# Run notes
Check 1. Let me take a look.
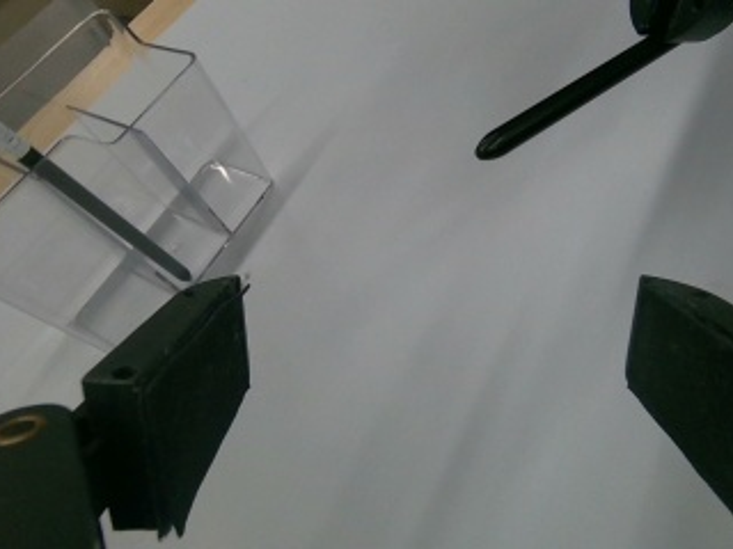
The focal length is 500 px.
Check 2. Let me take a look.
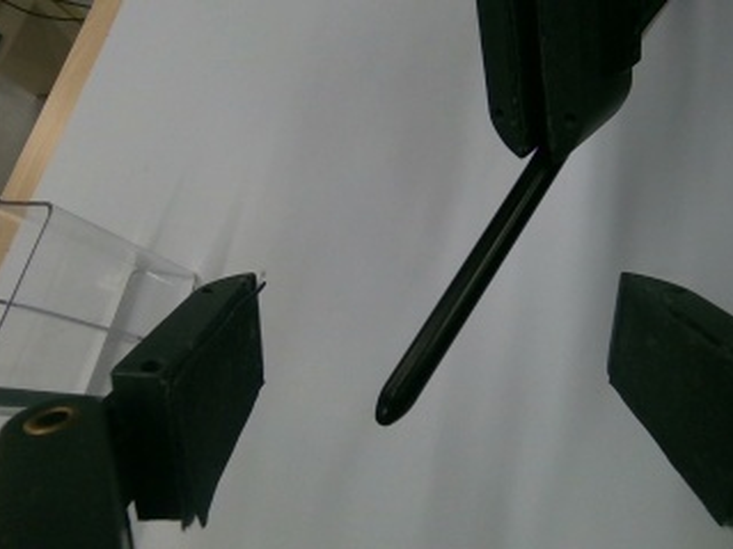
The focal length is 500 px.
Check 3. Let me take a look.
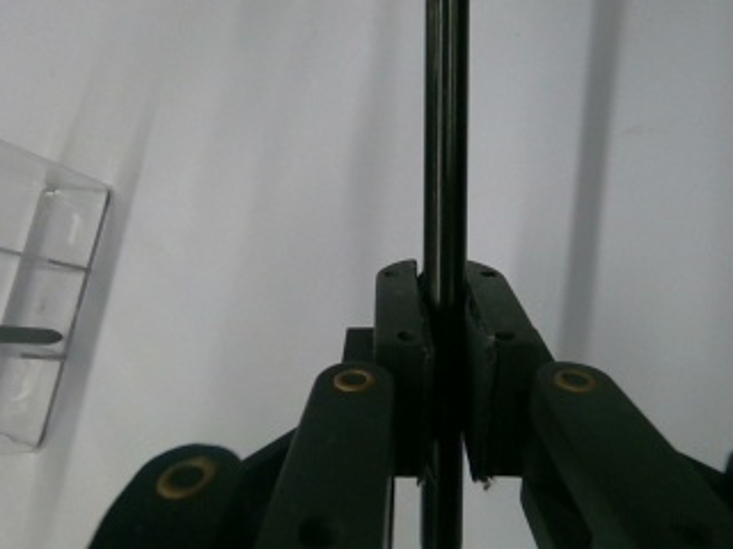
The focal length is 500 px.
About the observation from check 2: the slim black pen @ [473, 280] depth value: 11.2 cm.
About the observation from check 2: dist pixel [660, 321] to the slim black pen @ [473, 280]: 4.0 cm.
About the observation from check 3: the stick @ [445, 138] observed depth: 8.1 cm.
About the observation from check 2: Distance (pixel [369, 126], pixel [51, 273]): 16.3 cm.
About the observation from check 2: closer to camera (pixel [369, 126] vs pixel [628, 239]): Pixel [628, 239].
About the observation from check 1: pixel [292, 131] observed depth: 31.2 cm.
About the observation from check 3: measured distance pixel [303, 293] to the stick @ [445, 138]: 11.2 cm.
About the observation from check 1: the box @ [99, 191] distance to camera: 20.4 cm.
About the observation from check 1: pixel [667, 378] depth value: 8.3 cm.
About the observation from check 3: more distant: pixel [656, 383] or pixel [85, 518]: Pixel [85, 518].
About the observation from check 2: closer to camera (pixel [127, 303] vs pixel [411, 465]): Pixel [411, 465].
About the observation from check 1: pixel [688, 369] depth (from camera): 7.8 cm.
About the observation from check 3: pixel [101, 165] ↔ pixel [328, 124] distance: 13.3 cm.
